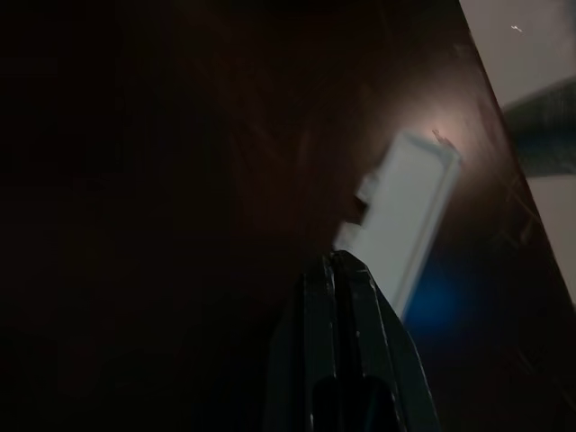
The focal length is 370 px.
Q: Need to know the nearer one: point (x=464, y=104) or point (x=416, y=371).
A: point (x=416, y=371)
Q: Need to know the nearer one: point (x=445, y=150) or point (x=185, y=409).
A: point (x=185, y=409)
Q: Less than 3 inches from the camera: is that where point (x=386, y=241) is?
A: no
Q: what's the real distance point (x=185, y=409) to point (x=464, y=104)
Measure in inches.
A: about 6.6 inches
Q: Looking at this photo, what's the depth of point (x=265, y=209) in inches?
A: about 5.6 inches
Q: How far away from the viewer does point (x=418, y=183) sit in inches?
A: about 5.9 inches
